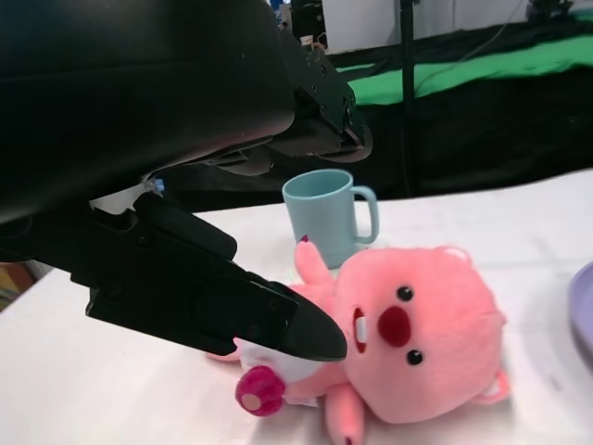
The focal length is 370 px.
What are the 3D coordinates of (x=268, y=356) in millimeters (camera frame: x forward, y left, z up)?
(230, 21, -84)

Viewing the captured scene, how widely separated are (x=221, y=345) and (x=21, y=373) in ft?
1.24

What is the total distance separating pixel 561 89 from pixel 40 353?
91.6cm

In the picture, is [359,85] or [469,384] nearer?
[469,384]

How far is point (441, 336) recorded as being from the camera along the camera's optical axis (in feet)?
0.72

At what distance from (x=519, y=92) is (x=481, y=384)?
67.8 centimetres

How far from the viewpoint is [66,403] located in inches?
12.42

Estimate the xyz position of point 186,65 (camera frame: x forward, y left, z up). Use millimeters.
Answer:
(65, 20, 28)

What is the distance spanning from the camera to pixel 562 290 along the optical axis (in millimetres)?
331

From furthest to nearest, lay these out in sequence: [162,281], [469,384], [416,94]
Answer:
[416,94] > [469,384] > [162,281]

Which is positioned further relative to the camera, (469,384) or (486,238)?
(486,238)

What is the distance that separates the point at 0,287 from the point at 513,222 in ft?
2.38

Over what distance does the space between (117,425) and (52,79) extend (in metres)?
0.32

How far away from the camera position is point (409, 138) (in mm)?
797

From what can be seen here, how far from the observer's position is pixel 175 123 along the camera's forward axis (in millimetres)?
65

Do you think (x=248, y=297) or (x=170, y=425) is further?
(x=170, y=425)

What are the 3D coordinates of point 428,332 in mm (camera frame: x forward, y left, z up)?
(221, -77, -66)

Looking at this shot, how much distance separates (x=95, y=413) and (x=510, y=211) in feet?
1.61

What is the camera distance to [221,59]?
0.231ft

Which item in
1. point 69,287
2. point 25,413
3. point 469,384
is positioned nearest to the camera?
point 469,384

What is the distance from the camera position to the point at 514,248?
39.6 cm

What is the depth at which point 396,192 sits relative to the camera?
0.85m

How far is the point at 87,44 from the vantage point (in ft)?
0.18
